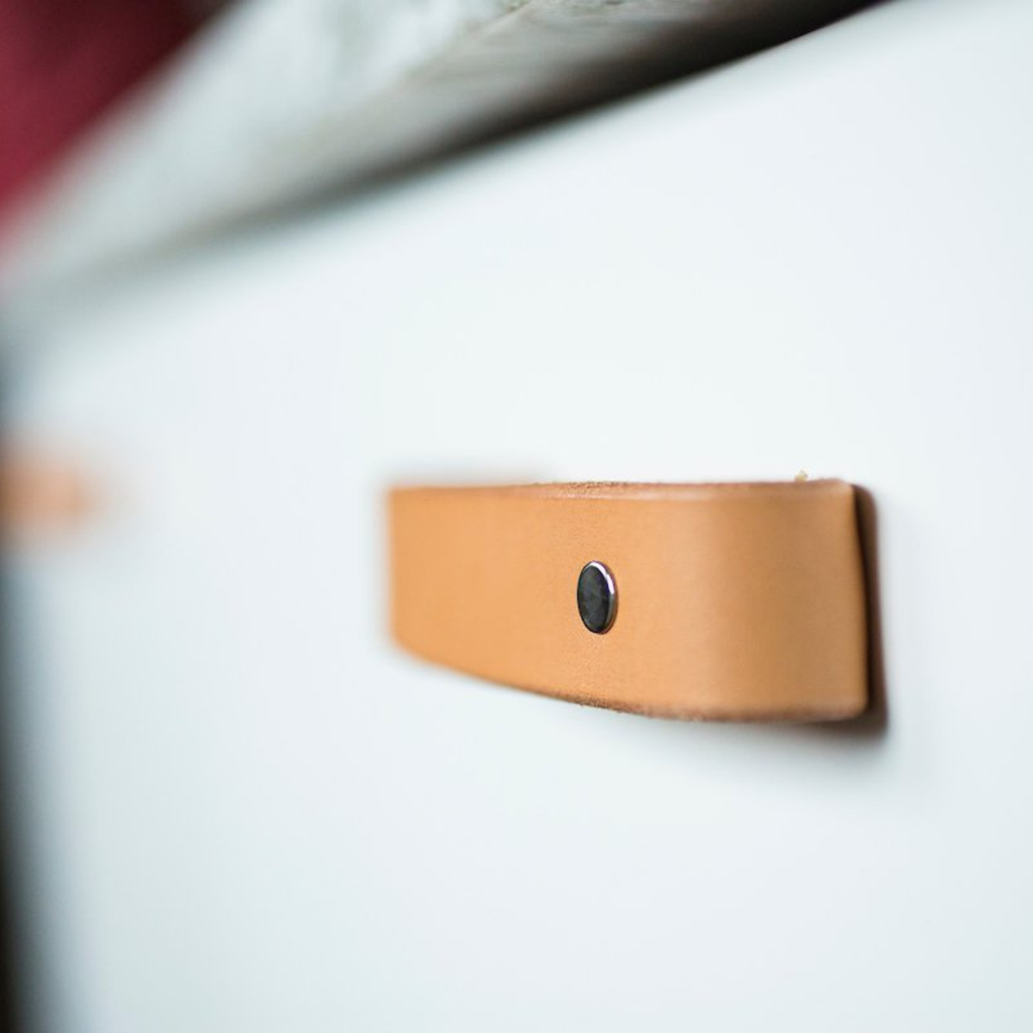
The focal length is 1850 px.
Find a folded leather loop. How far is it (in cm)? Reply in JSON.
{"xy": [675, 588], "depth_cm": 20.9}
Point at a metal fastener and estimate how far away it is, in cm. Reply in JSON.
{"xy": [597, 597], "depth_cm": 21.8}
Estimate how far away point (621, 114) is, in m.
0.259
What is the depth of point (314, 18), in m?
0.287
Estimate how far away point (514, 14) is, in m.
0.236
